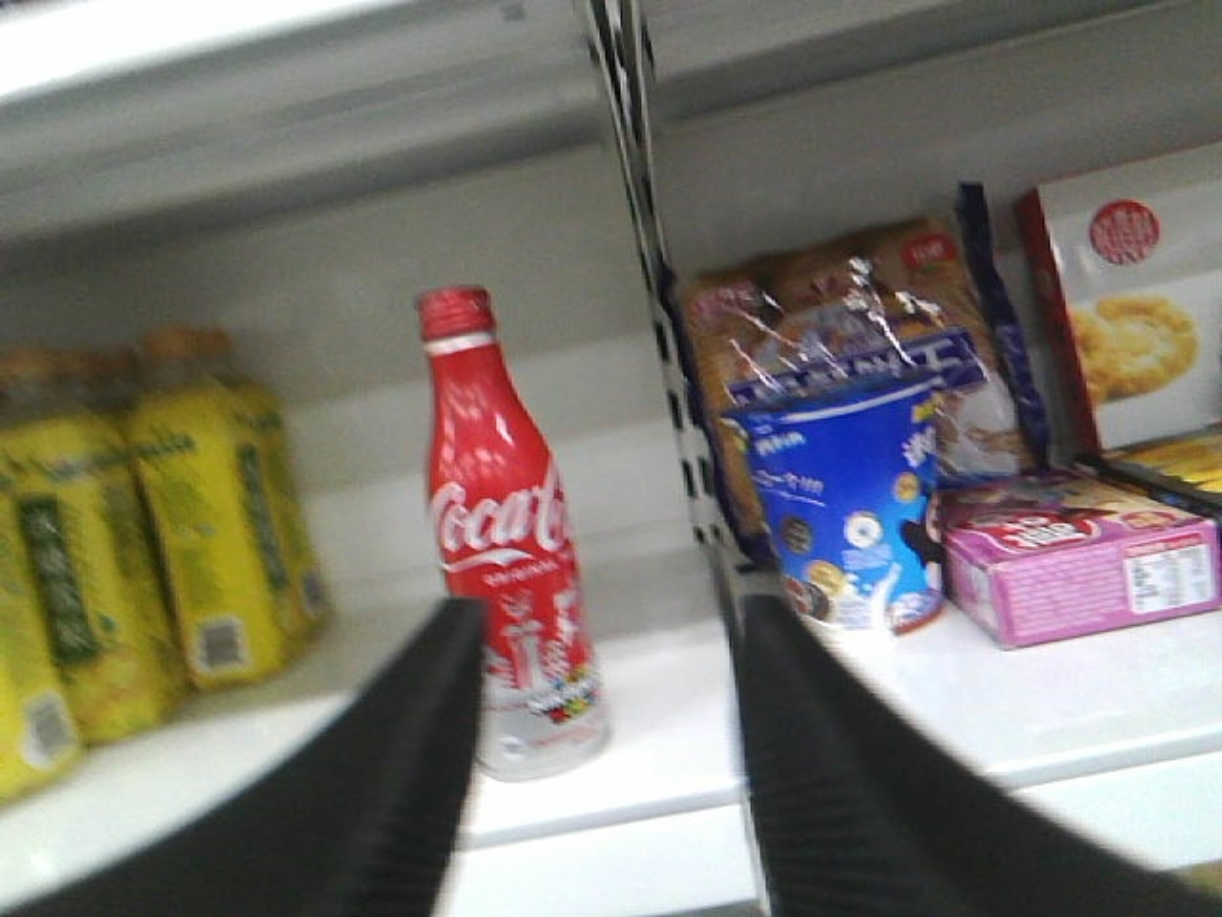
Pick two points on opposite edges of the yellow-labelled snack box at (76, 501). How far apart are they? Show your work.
Actual size: about 21.3 cm
Edge pixels: (35, 348), (138, 730)
Size in the image = sqrt((138 - 35)^2 + (730 - 348)^2) = 396 px
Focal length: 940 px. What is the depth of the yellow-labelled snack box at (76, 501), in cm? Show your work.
Distance = focal length * actual size / size in the image = 940 * 21.3 / 396 = 50.6 cm
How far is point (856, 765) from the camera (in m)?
0.08
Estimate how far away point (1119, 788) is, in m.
0.27
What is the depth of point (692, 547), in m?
0.65
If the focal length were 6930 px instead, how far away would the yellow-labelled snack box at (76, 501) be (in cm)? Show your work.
Distance = focal length * actual size / size in the image = 6930 * 21.3 / 396 = 372.8 cm
